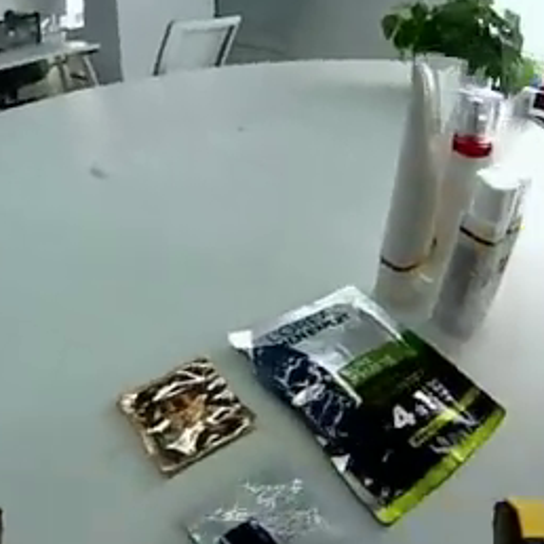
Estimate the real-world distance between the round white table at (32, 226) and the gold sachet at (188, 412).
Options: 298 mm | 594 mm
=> 298 mm
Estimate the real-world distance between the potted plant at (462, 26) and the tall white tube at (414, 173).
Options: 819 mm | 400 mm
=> 819 mm
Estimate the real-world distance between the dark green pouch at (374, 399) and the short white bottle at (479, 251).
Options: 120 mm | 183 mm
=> 120 mm
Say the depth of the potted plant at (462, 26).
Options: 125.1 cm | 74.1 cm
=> 74.1 cm
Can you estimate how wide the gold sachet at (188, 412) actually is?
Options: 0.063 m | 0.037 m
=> 0.063 m
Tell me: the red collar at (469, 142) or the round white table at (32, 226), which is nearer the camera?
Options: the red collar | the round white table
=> the red collar
